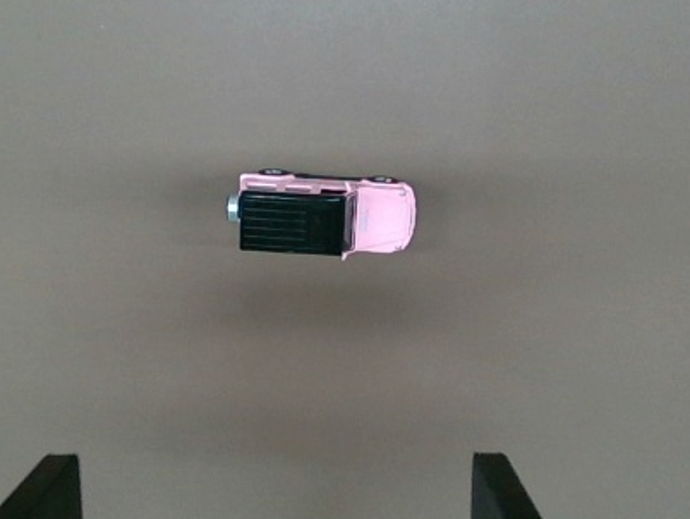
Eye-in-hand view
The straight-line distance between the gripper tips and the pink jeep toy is 10.4 inches.
